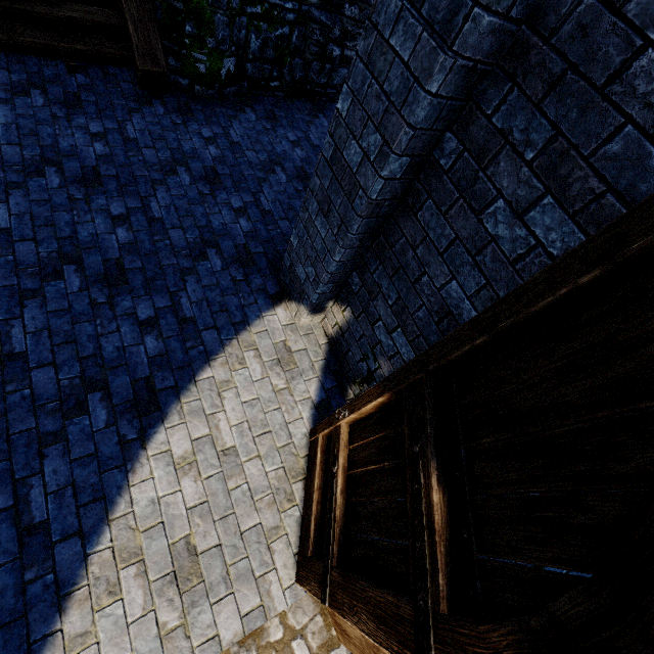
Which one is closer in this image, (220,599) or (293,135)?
(220,599)

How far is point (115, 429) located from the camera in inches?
118

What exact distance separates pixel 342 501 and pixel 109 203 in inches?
169

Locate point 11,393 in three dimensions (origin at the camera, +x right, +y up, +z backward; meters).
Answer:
(-2.76, -0.59, -2.87)

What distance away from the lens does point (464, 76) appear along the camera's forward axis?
1.79 metres

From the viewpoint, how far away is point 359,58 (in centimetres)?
219

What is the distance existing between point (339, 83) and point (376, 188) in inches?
228

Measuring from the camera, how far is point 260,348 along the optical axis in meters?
3.83

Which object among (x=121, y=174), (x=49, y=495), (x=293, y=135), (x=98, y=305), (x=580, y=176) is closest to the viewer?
(x=580, y=176)

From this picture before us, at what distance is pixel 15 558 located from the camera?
7.96 ft

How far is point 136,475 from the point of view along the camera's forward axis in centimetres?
289

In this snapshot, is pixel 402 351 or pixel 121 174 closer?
pixel 402 351

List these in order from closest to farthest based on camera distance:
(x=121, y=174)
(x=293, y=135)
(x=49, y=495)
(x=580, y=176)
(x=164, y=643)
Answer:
1. (x=580, y=176)
2. (x=164, y=643)
3. (x=49, y=495)
4. (x=121, y=174)
5. (x=293, y=135)

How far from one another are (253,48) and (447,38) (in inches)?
208

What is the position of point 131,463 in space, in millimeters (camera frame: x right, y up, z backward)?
(-1749, -1219, -2922)

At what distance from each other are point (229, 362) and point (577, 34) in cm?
353

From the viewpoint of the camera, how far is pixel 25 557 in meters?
2.44

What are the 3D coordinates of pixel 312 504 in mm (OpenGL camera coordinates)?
(-133, -1592, -2936)

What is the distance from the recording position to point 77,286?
3.47m

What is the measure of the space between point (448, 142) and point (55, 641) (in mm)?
4346

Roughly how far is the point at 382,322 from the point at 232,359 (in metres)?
1.73

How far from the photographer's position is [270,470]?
129 inches

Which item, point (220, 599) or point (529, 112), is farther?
point (220, 599)
